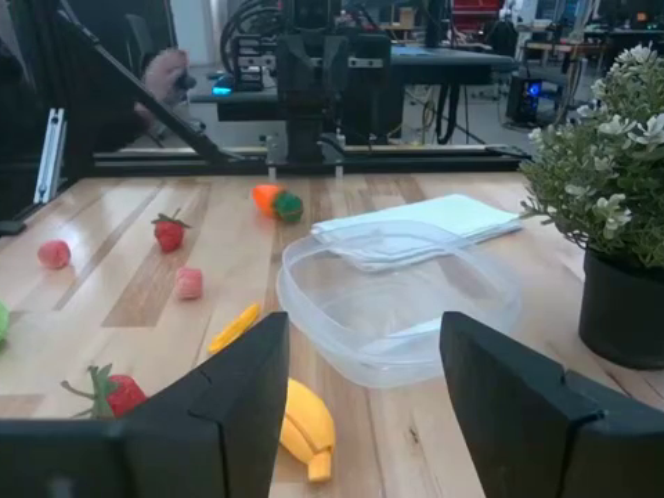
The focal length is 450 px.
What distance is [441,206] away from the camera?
1.919 feet

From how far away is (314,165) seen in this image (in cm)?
71.7

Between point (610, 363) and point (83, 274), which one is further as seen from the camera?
point (83, 274)

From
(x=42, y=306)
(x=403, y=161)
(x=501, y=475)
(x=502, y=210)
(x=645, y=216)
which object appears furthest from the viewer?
(x=403, y=161)

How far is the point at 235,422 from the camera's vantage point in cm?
6.2

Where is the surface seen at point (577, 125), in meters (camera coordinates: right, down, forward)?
(0.169, -0.085, 0.311)

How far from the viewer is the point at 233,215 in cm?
57.7

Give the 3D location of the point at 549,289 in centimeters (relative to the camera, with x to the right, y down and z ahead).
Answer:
(20.4, 3.8, 42.2)

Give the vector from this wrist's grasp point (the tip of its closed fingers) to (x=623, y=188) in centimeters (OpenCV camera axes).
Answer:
(16.4, -5.5, 15.8)

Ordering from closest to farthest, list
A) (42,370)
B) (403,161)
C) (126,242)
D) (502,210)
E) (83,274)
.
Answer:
(42,370) < (83,274) < (126,242) < (502,210) < (403,161)

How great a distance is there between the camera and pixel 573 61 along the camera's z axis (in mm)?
4653

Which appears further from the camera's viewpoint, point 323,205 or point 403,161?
point 403,161

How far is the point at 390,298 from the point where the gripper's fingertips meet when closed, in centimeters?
30.0

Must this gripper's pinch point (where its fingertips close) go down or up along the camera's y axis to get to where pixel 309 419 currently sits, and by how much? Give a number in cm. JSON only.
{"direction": "down", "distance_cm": 7.5}

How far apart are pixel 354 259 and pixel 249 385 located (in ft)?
1.259

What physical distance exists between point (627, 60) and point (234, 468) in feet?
1.135

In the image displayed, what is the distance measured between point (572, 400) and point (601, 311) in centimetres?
31.4

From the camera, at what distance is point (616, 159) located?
0.270m

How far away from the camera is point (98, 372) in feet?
1.003

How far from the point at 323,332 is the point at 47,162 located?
1.814 feet

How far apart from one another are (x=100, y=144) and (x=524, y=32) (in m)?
5.136

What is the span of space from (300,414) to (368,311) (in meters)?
0.150

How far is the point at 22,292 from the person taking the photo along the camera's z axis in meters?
0.406

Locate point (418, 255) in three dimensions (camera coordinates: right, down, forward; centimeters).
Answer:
(8.9, 0.7, 46.4)

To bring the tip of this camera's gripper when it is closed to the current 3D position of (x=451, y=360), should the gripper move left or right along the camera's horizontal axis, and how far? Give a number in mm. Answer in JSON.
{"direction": "right", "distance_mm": 18}

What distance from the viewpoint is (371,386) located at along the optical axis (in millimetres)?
304

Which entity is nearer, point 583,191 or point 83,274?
point 583,191
